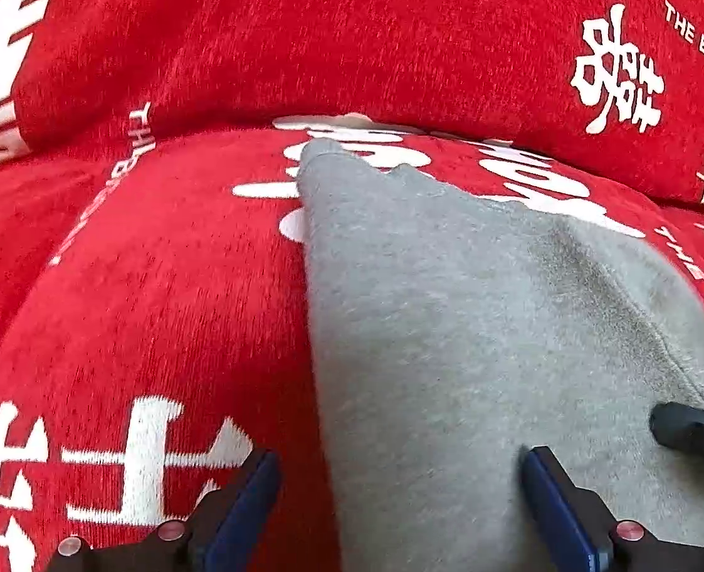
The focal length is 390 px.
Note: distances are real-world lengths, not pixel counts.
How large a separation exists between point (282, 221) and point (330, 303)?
0.413ft

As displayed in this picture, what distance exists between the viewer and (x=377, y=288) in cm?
14.7

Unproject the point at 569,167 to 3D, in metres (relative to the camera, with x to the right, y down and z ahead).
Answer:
(0.283, -0.171, 0.449)

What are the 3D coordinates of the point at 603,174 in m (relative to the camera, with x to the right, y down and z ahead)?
(0.347, -0.175, 0.456)

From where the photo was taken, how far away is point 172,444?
0.487 feet

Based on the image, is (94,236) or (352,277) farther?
(94,236)

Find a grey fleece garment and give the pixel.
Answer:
(479, 360)

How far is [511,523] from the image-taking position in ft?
0.29

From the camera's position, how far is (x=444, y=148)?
40.2 cm

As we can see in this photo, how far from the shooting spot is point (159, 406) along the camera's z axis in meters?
0.16

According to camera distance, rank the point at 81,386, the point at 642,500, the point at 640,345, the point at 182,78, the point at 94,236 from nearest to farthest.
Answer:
1. the point at 642,500
2. the point at 640,345
3. the point at 81,386
4. the point at 94,236
5. the point at 182,78

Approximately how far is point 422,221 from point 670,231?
0.41m

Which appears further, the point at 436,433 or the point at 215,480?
the point at 215,480

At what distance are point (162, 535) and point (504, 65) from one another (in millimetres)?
471

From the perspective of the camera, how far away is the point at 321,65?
352 millimetres

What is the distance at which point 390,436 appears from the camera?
0.359 feet

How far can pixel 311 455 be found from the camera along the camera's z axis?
0.482 ft

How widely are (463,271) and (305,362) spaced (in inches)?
3.21

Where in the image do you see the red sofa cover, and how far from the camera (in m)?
(134,329), 0.194 m
